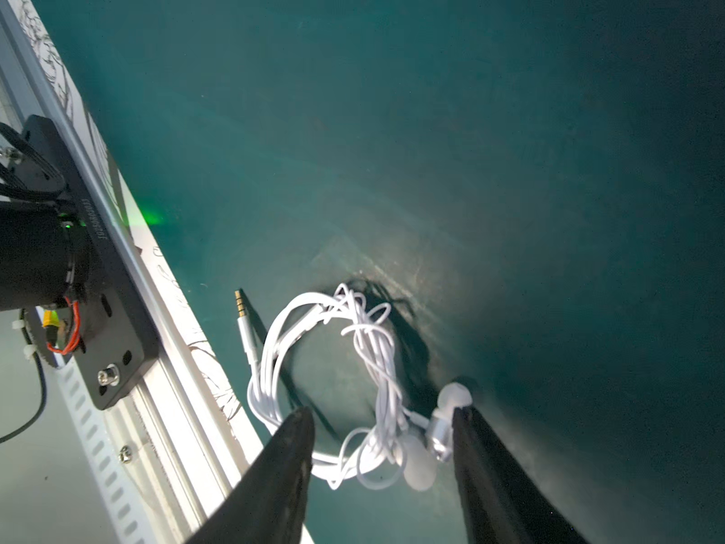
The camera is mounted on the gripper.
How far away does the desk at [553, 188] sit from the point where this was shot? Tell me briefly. The camera is 4.0 inches from the desk at [553, 188].
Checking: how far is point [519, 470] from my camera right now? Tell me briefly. Depth: 2.7 inches.
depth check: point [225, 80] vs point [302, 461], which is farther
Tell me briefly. Point [225, 80] is farther.
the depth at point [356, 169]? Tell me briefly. 5.2 inches from the camera.
